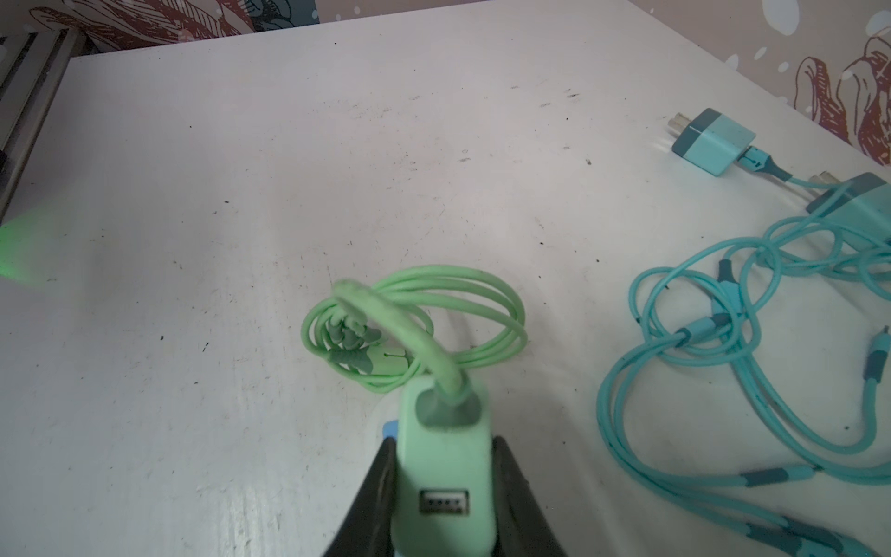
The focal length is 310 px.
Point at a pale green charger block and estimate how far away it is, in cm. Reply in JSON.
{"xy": [443, 457], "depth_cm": 8.0}
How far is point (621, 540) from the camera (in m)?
0.144
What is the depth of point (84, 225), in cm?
22.4
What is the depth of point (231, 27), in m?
0.416
